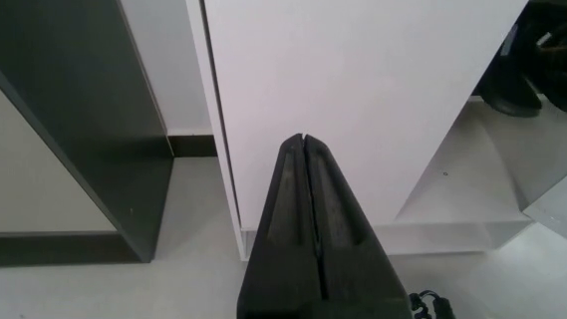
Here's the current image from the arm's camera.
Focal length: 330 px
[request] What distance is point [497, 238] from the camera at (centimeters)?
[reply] roughly 47.9 cm
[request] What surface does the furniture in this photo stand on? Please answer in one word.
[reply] Floor
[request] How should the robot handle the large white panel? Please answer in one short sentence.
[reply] It should move the panel slowly and gently to avoid scratching its smooth surface.
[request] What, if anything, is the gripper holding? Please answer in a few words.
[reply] Nothing visible
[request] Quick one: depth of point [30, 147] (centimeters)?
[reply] roughly 27.0 cm
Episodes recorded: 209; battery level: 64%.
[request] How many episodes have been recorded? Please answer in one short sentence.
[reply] A total of 209 episodes have been recorded.
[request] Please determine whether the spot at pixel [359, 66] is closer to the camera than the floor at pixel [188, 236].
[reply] yes
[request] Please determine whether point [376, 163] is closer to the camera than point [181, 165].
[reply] yes
